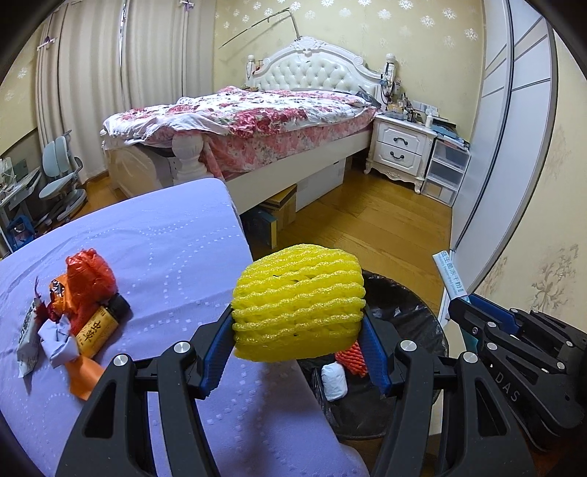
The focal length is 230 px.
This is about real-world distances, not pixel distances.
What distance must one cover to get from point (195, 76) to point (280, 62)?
1.223m

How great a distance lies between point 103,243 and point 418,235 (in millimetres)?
1460

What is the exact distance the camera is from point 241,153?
2.392 feet

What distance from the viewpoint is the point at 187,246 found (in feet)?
0.731

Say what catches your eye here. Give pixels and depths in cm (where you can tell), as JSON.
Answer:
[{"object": "yellow foam fruit net", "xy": [299, 294]}, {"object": "sliding wardrobe door", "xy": [514, 110]}, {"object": "red plastic bag", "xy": [90, 279]}, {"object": "orange scrap", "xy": [83, 374]}, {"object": "red foam net", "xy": [352, 361]}, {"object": "lavender-covered table", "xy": [165, 250], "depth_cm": 21.8}]

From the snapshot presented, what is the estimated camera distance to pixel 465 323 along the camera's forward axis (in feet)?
0.389

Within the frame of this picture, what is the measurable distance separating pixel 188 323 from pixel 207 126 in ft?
1.839

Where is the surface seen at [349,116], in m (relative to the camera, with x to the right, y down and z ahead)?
(0.339, -0.822, 1.217)

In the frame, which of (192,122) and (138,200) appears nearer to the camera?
(138,200)

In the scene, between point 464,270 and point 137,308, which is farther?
point 464,270

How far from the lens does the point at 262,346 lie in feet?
0.310

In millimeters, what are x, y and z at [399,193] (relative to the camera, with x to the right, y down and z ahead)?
(848, -433, 1654)

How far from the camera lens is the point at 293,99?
117.4 cm

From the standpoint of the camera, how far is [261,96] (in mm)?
1364

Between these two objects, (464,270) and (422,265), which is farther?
(422,265)

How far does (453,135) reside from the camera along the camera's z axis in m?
1.337

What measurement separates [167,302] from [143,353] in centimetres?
5.2

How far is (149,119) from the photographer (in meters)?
0.655
